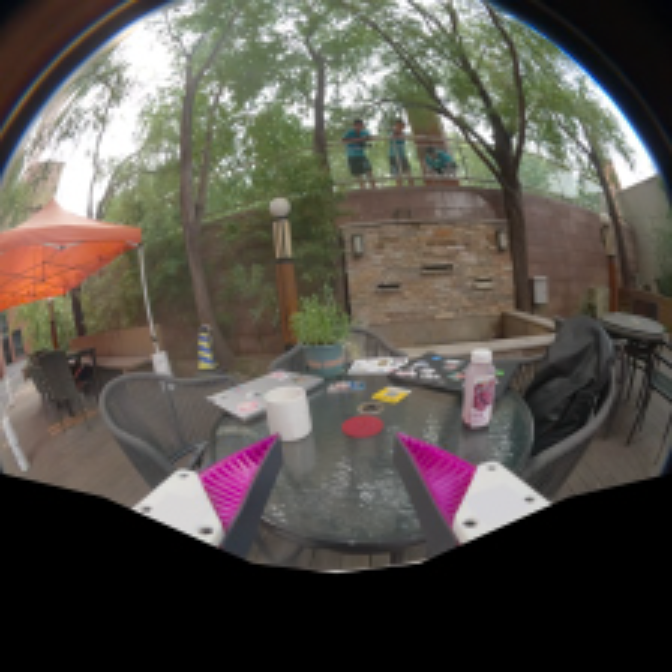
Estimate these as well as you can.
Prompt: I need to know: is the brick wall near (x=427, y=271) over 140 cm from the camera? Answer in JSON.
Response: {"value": true}

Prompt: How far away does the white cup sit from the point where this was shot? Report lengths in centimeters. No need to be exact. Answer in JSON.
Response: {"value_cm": 51}

